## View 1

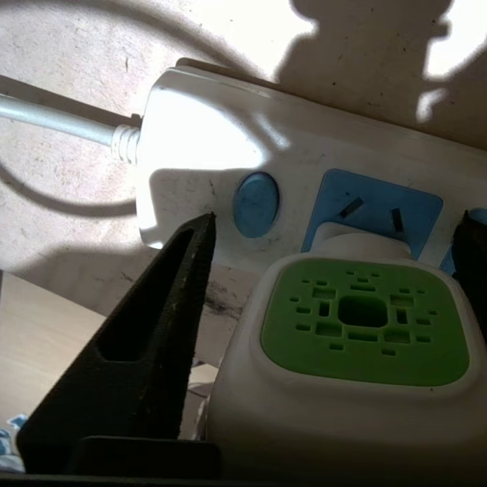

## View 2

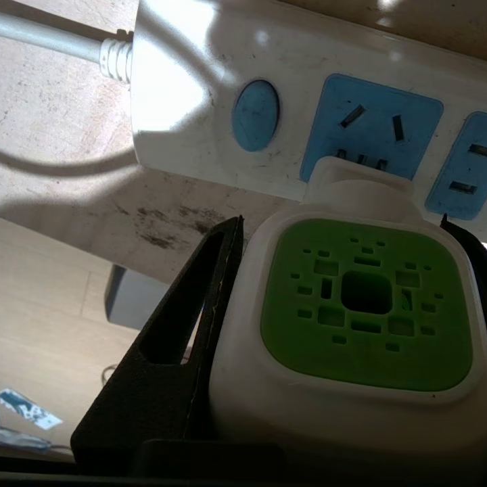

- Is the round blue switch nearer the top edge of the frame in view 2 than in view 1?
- Yes
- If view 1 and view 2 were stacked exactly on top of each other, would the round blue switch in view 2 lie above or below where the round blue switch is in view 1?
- Above
